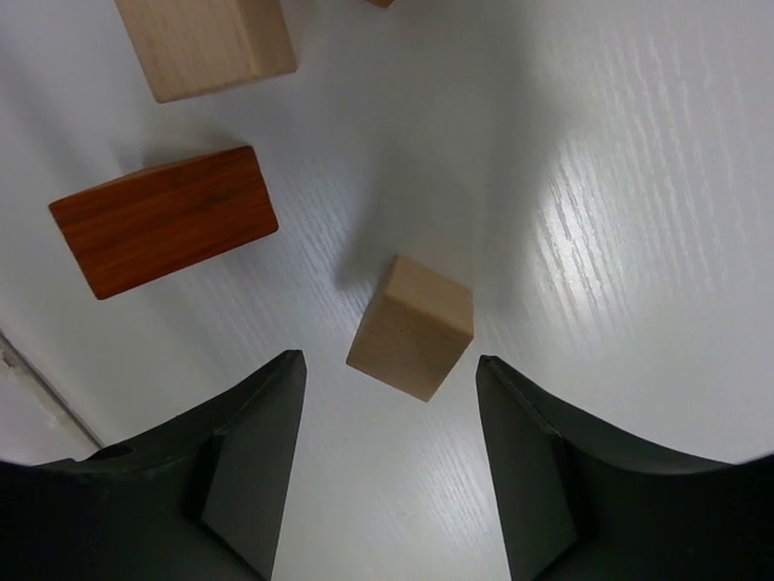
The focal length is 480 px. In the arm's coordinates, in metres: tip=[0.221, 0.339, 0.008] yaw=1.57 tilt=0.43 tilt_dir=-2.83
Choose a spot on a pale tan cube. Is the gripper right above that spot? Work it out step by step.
Pale tan cube: at (413, 327)
Where the gripper would land: (386, 365)
Gap right in the image ≈ 0.008 m
Gap up in the image ≈ 0.015 m
Image right, in the arm's axes = (cos(yaw), sin(yaw)) = (cos(1.57), sin(1.57)) = (0.001, 1.000)
Image up, in the arm's axes = (-sin(yaw), cos(yaw)) = (-1.000, 0.001)
Move = gap right · image right + gap up · image up = 0.008 · (0.001, 1.000) + 0.015 · (-1.000, 0.001) = (-0.015, 0.008) m
Goal = tip + move = (0.221, 0.339) + (-0.015, 0.008) = (0.206, 0.347) m
Length of the move = √((-0.015)² + 0.008²) = 0.017 m
Lined up (within 0.02 m)? 0.017 < 0.02, so yes
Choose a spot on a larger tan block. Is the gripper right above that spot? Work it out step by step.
Larger tan block: at (206, 42)
Where the gripper would land: (386, 365)
Gap right in the image ≈ -0.042 m
Gap up in the image ≈ 0.090 m
Image right, in the arm's axes = (cos(yaw), sin(yaw)) = (cos(1.57), sin(1.57)) = (0.001, 1.000)
Image up, in the arm's axes = (-sin(yaw), cos(yaw)) = (-1.000, 0.001)
Move = gap right · image right + gap up · image up = -0.042 · (0.001, 1.000) + 0.090 · (-1.000, 0.001) = (-0.090, -0.042) m
Goal = tip + move = (0.221, 0.339) + (-0.090, -0.042) = (0.131, 0.297) m
Length of the move = √((-0.090)² + (-0.042)²) = 0.099 m
Lined up (within 0.02 m)? 0.099 ≥ 0.02, so no
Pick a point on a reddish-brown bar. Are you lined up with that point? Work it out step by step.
Reddish-brown bar: at (163, 220)
Where the gripper would land: (386, 365)
Gap right in the image ≈ -0.067 m
Gap up in the image ≈ 0.044 m
Image right, in the arm's axes = (cos(yaw), sin(yaw)) = (cos(1.57), sin(1.57)) = (0.001, 1.000)
Image up, in the arm's axes = (-sin(yaw), cos(yaw)) = (-1.000, 0.001)
Move = gap right · image right + gap up · image up = -0.067 · (0.001, 1.000) + 0.044 · (-1.000, 0.001) = (-0.044, -0.067) m
Goal = tip + move = (0.221, 0.339) + (-0.044, -0.067) = (0.177, 0.272) m
Length of the move = √((-0.044)² + (-0.067)²) = 0.080 m
Lined up (within 0.02 m)? 0.080 ≥ 0.02, so no
